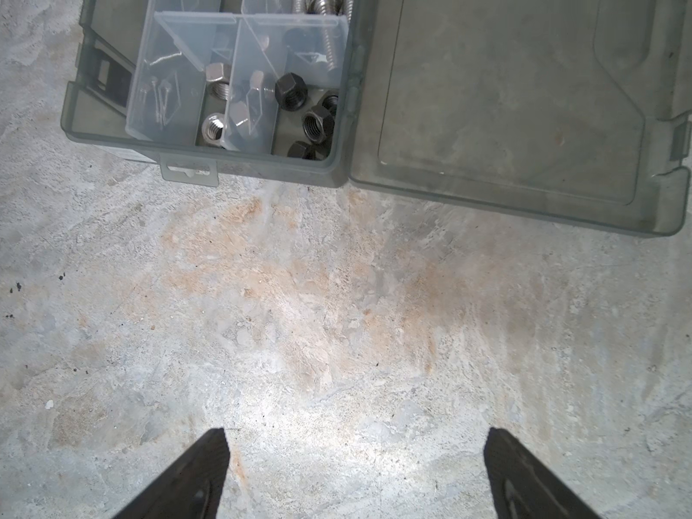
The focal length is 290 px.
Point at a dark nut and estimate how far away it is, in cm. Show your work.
Position in the image: (289, 91)
Endpoints: (276, 99), (306, 85)
Size in pixels = sqrt((306 - 276)^2 + (99 - 85)^2) = 33 px
True size ≈ 2.3 cm
Distance from the camera = focal length * true size / size in pixels = 290 * 2.3 / 33 = 20.2 cm
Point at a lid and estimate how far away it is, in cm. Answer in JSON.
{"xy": [529, 105], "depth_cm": 19.9}
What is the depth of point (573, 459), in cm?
18.6
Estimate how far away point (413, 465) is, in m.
0.202
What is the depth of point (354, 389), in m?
0.211
